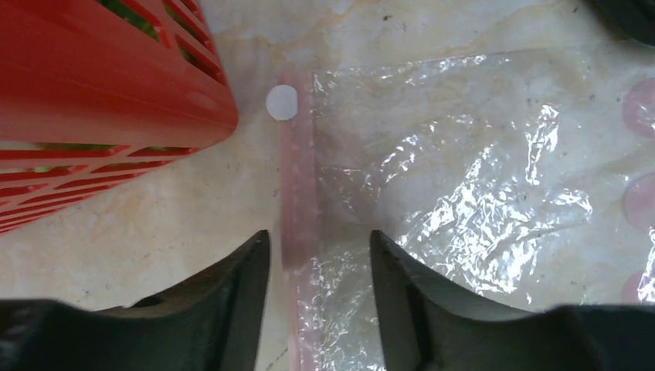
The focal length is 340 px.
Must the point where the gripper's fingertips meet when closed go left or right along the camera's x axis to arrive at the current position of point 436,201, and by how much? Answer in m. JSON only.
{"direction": "right", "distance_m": 0.053}

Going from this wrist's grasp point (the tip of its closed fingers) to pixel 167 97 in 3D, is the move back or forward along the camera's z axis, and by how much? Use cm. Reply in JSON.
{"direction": "back", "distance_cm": 5.7}

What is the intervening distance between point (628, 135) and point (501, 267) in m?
0.077

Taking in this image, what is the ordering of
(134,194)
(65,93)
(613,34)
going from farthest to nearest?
(134,194)
(613,34)
(65,93)

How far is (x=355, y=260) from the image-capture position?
158mm

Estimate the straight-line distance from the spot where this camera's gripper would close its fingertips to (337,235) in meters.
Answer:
0.013

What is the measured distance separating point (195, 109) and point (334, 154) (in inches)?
2.68

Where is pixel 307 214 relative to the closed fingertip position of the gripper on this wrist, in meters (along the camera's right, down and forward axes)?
(-0.006, -0.008, 0.011)

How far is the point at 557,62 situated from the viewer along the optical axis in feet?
0.467

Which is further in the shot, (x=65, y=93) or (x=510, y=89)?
(x=510, y=89)

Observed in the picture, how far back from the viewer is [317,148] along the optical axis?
0.519ft

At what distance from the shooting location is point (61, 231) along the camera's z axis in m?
0.178

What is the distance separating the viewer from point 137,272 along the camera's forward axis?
17.3 centimetres

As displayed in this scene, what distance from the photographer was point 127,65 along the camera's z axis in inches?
2.88

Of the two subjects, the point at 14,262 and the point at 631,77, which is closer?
the point at 631,77

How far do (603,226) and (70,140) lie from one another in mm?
192

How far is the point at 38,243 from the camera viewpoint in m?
0.180

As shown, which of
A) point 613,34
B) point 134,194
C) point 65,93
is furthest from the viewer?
point 134,194

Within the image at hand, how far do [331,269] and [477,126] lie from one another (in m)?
0.094

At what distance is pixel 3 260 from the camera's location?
0.184 metres

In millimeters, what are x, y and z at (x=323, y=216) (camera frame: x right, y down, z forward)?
(-2, 13, 159)

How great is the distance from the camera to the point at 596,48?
140 millimetres

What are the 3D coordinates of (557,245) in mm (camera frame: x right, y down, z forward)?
(101, 25, 146)

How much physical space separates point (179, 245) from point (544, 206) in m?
0.174

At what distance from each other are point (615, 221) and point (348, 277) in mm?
119

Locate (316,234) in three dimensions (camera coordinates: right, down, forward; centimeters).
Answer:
(-0.5, 2.2, 16.0)

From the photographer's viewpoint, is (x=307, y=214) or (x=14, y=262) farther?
(x=14, y=262)
